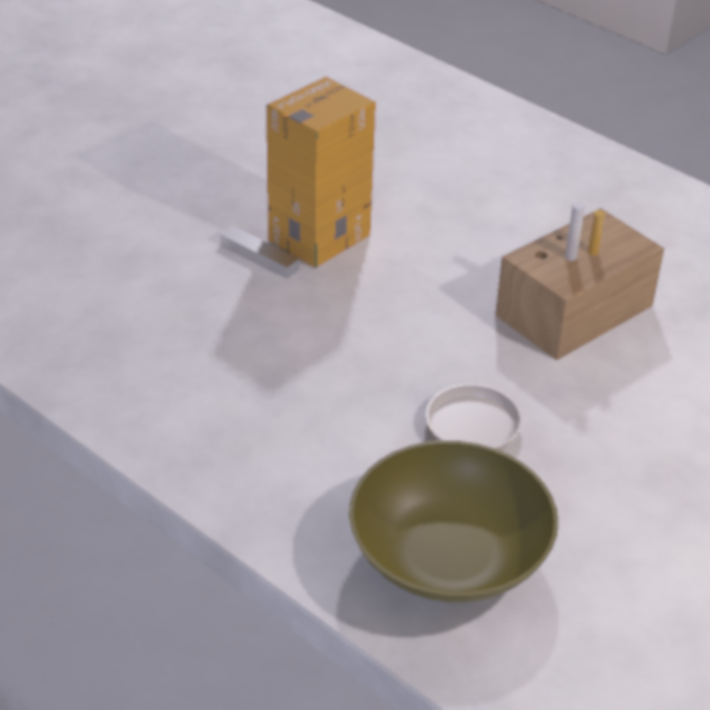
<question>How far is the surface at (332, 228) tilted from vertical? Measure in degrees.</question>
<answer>approx. 0 deg</answer>
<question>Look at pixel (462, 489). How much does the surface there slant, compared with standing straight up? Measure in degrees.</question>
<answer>approx. 52 deg</answer>
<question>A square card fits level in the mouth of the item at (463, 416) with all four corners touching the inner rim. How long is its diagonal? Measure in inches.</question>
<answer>approx. 2.6 in</answer>
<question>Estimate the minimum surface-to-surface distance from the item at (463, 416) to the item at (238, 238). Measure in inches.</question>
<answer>approx. 7.2 in</answer>
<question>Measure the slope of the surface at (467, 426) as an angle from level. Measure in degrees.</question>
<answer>approx. 0 deg</answer>
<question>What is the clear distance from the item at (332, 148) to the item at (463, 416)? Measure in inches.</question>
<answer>approx. 7.1 in</answer>
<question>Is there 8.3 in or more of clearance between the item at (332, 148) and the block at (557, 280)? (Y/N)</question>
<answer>N</answer>
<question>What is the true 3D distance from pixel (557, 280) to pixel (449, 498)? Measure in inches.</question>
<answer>approx. 7.9 in</answer>
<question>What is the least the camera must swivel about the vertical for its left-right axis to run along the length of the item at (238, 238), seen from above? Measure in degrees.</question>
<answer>approx. 38 deg</answer>
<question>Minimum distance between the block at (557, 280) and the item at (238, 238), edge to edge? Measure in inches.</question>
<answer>approx. 6.4 in</answer>
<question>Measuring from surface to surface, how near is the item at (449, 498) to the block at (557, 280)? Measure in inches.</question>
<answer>approx. 5.7 in</answer>
